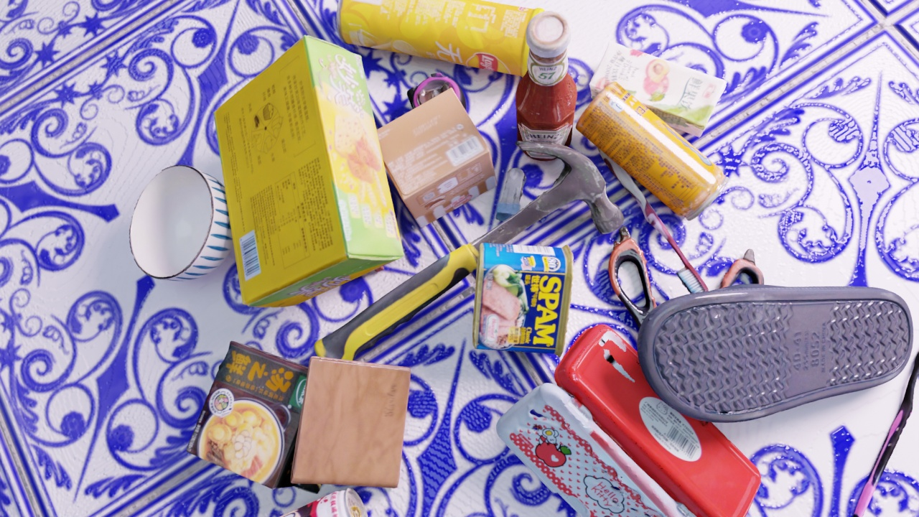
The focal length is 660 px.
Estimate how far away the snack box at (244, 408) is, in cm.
64.0
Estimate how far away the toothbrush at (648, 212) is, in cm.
64.3
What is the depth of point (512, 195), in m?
0.661
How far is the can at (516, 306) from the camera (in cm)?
60.7
